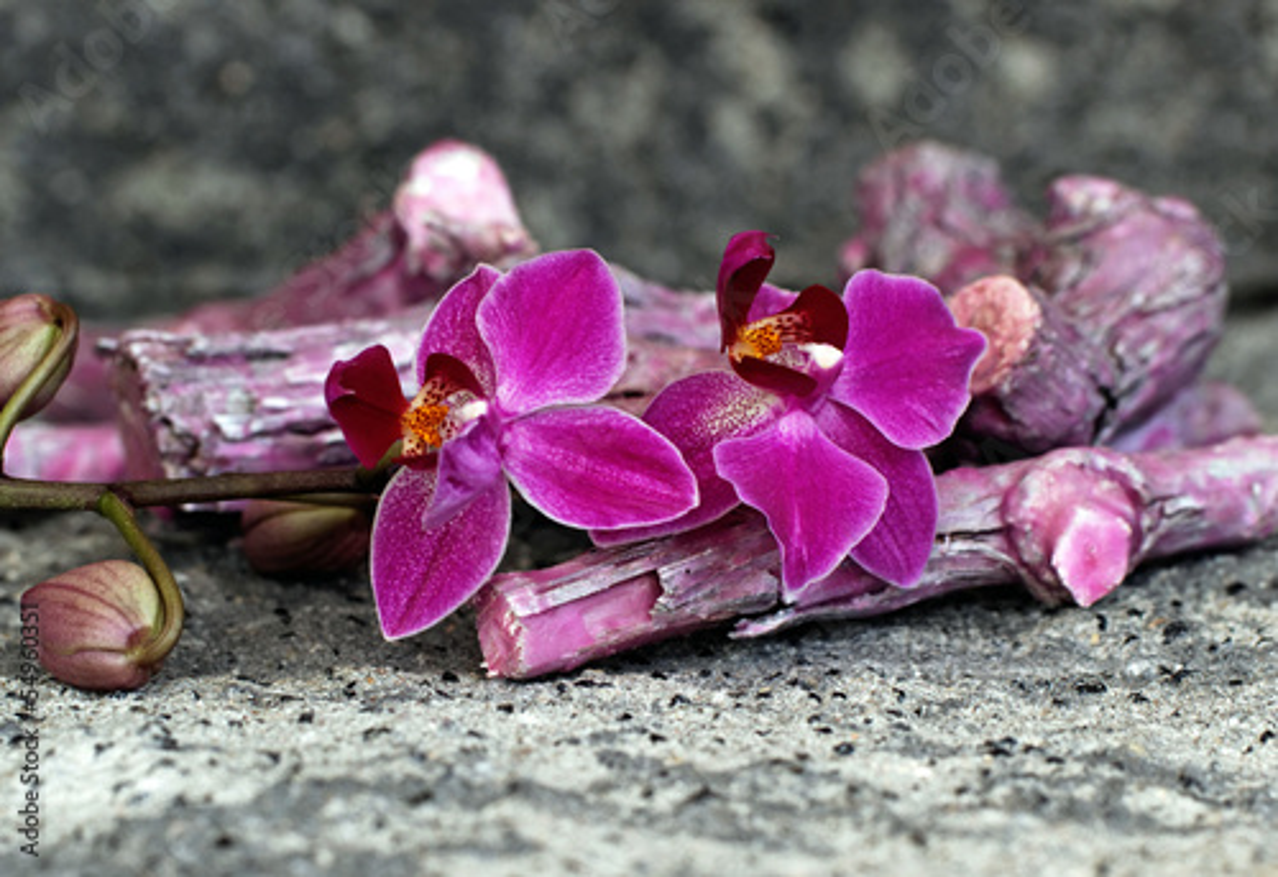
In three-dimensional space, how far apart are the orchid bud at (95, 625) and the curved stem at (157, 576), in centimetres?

1.1 centimetres

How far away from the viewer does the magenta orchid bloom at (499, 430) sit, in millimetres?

308 millimetres

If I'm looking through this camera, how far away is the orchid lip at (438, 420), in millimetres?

309 millimetres

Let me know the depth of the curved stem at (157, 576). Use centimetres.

31.0 centimetres

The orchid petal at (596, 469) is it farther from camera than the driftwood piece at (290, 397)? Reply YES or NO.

NO

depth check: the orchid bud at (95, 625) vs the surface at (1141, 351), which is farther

The surface at (1141, 351)

